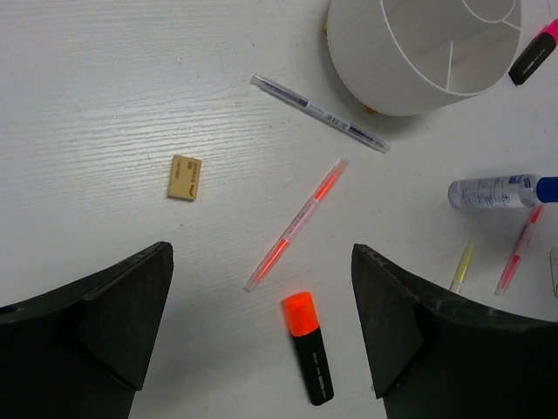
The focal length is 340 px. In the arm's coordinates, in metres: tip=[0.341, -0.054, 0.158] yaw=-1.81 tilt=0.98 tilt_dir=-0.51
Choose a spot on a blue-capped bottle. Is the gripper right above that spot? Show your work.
Blue-capped bottle: pixel (518, 191)
Spot straight below the gripper: (202, 240)
Error right in the image ≈ 0.276 m
Error up in the image ≈ 0.043 m
Image right, in the arm's axes = (cos(yaw), sin(yaw)) = (cos(-1.81), sin(-1.81)) = (-0.237, -0.972)
Image up, in the arm's axes = (-sin(yaw), cos(yaw)) = (0.972, -0.237)
Move = error right · image right + error up · image up = 0.276 · (-0.237, -0.972) + 0.043 · (0.972, -0.237) = (-0.024, -0.278) m
New position = tip + move = (0.341, -0.054) + (-0.024, -0.278) = (0.317, -0.332) m
Distance to move = √((-0.024)² + (-0.278)²) = 0.279 m
Lined up (within 0.02 m)? 0.279 ≥ 0.02, so no
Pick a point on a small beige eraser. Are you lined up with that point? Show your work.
Small beige eraser: pixel (185, 172)
Spot straight below the gripper: (202, 240)
Error right in the image ≈ -0.016 m
Error up in the image ≈ 0.054 m
Image right, in the arm's axes = (cos(yaw), sin(yaw)) = (cos(-1.81), sin(-1.81)) = (-0.237, -0.972)
Image up, in the arm's axes = (-sin(yaw), cos(yaw)) = (0.972, -0.237)
Move = error right · image right + error up · image up = -0.016 · (-0.237, -0.972) + 0.054 · (0.972, -0.237) = (0.056, 0.003) m
New position = tip + move = (0.341, -0.054) + (0.056, 0.003) = (0.397, -0.051) m
Distance to move = √(0.056² + 0.003²) = 0.056 m
Lined up (within 0.02 m)? 0.056 ≥ 0.02, so no
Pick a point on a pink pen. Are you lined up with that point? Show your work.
Pink pen: pixel (526, 236)
Spot straight below the gripper: (202, 240)
Error right in the image ≈ 0.402 m
Error up in the image ≈ -0.002 m
Image right, in the arm's axes = (cos(yaw), sin(yaw)) = (cos(-1.81), sin(-1.81)) = (-0.237, -0.972)
Image up, in the arm's axes = (-sin(yaw), cos(yaw)) = (0.972, -0.237)
Move = error right · image right + error up · image up = 0.402 · (-0.237, -0.972) + (-0.002) · (0.972, -0.237) = (-0.097, -0.390) m
New position = tip + move = (0.341, -0.054) + (-0.097, -0.390) = (0.244, -0.444) m
Distance to move = √((-0.097)² + (-0.390)²) = 0.402 m
Lined up (within 0.02 m)? 0.402 ≥ 0.02, so no
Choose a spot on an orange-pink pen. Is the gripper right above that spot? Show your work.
Orange-pink pen: pixel (334, 175)
Spot straight below the gripper: (202, 240)
Error right in the image ≈ 0.124 m
Error up in the image ≈ 0.060 m
Image right, in the arm's axes = (cos(yaw), sin(yaw)) = (cos(-1.81), sin(-1.81)) = (-0.237, -0.972)
Image up, in the arm's axes = (-sin(yaw), cos(yaw)) = (0.972, -0.237)
Move = error right · image right + error up · image up = 0.124 · (-0.237, -0.972) + 0.060 · (0.972, -0.237) = (0.029, -0.135) m
New position = tip + move = (0.341, -0.054) + (0.029, -0.135) = (0.370, -0.189) m
Distance to move = √(0.029² + (-0.135)²) = 0.138 m
Lined up (within 0.02 m)? 0.138 ≥ 0.02, so no
